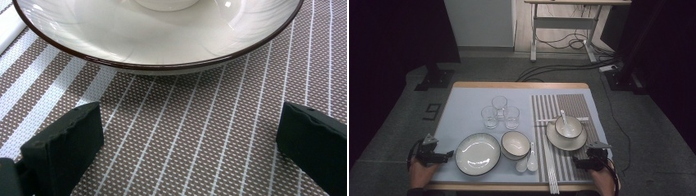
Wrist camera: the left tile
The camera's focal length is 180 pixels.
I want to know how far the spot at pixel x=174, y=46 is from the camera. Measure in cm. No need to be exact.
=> 11 centimeters
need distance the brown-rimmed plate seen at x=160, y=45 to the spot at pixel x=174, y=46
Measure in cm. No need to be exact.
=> 1 centimeter
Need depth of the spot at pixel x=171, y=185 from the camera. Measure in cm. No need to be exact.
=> 9 centimeters
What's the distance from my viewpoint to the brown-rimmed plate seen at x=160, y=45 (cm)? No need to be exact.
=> 11 centimeters
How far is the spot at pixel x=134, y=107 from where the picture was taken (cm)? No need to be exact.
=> 10 centimeters
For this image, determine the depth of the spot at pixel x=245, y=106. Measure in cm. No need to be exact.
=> 10 centimeters
